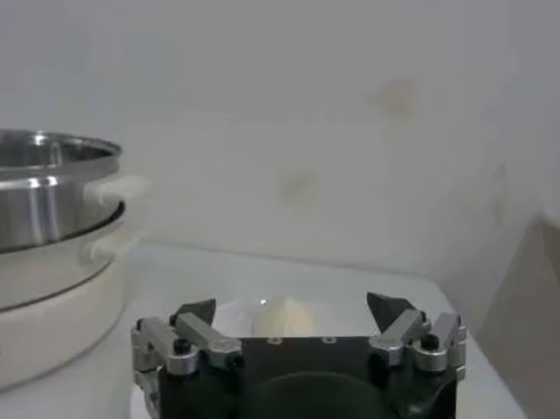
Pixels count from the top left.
Point (460,39) is at a depth of 593 mm.
The distance from the camera to point (359,180) is 669 mm.
As the crow flies, point (553,72) to point (359,180) is 339 mm.
Relative to the camera, point (525,361) sits at a depth of 718 mm.
The camera is separated from point (545,377) by 718 mm.
The camera depth at point (553,72) is 591 mm.
Point (342,196) has a depth from the camera of 680 mm.
